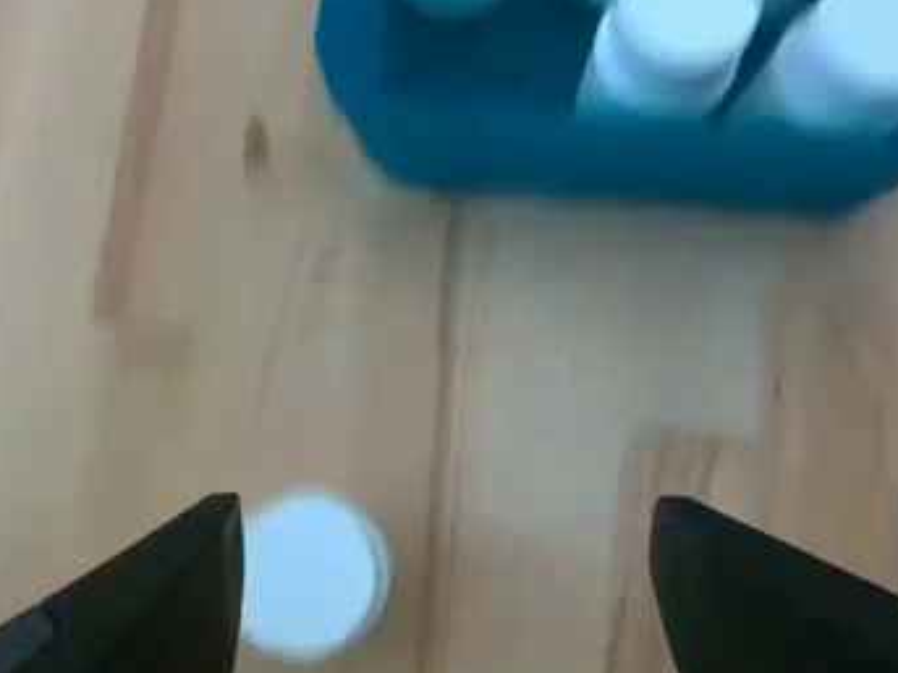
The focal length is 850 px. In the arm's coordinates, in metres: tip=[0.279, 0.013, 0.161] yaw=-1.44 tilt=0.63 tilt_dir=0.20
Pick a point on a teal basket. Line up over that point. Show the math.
Teal basket: pixel (422, 61)
Where the gripper would land: (435, 589)
Error right in the picture ≈ -0.002 m
Error up in the picture ≈ 0.179 m
Picture right, in the arm's axes = (cos(yaw), sin(yaw)) = (cos(-1.44), sin(-1.44)) = (0.130, -0.991)
Picture up, in the arm's axes = (-sin(yaw), cos(yaw)) = (0.991, 0.130)
Move = error right × picture right + error up × picture up = -0.002 × (0.130, -0.991) + 0.179 × (0.991, 0.130) = (0.177, 0.025) m
Goal = tip + move = (0.279, 0.013) + (0.177, 0.025) = (0.456, 0.038) m
Distance to move = √(0.177² + 0.025²) = 0.179 m
Already lined up (within 0.02 m)? 0.179 ≥ 0.02, so no
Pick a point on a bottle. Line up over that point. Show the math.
Bottle: pixel (676, 24)
Where the gripper would land: (435, 589)
Error right in the picture ≈ 0.062 m
Error up in the picture ≈ 0.135 m
Picture right, in the arm's axes = (cos(yaw), sin(yaw)) = (cos(-1.44), sin(-1.44)) = (0.130, -0.991)
Picture up, in the arm's axes = (-sin(yaw), cos(yaw)) = (0.991, 0.130)
Move = error right × picture right + error up × picture up = 0.062 × (0.130, -0.991) + 0.135 × (0.991, 0.130) = (0.142, -0.044) m
Goal = tip + move = (0.279, 0.013) + (0.142, -0.044) = (0.421, -0.031) m
Distance to move = √(0.142² + (-0.044)²) = 0.149 m
Already lined up (within 0.02 m)? 0.149 ≥ 0.02, so no
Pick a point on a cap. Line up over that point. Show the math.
Cap: pixel (318, 551)
Where the gripper would land: (435, 589)
Error right in the picture ≈ -0.028 m
Error up in the picture ≈ 0.006 m
Picture right, in the arm's axes = (cos(yaw), sin(yaw)) = (cos(-1.44), sin(-1.44)) = (0.130, -0.991)
Picture up, in the arm's axes = (-sin(yaw), cos(yaw)) = (0.991, 0.130)
Move = error right × picture right + error up × picture up = -0.028 × (0.130, -0.991) + 0.006 × (0.991, 0.130) = (0.002, 0.029) m
Goal = tip + move = (0.279, 0.013) + (0.002, 0.029) = (0.281, 0.042) m
Distance to move = √(0.002² + 0.029²) = 0.029 m
Already lined up (within 0.02 m)? 0.029 ≥ 0.02, so no
